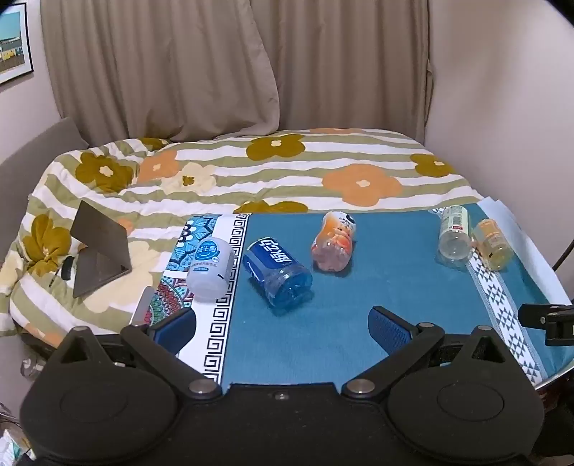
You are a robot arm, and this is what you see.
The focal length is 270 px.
[request] If I'm looking through this camera, how far away is point (x=200, y=259) (cm)?
[reply] 35.7
[request] Point (x=126, y=187) closer than point (x=459, y=199)? Reply YES or NO.
[reply] NO
[request] Estimate the camera's range to point (x=381, y=52). [cm]
[reply] 108.0
[request] Estimate the extra distance from the camera to point (x=325, y=175) compared with point (x=260, y=372). [cm]
[reply] 66.7
[request] Checking: how far is point (x=264, y=44) from my camera right now (cm)?
[reply] 105.0
[request] For the log: distance between point (x=459, y=199) and point (x=264, y=44) (cm)?
[reply] 114.2
